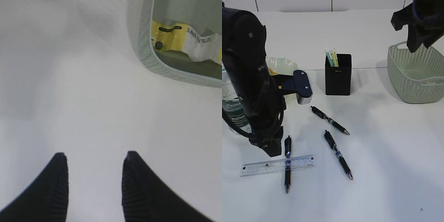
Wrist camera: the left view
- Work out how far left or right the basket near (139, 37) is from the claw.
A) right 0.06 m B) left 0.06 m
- A)
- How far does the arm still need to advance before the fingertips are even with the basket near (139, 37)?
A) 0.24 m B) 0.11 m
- A)
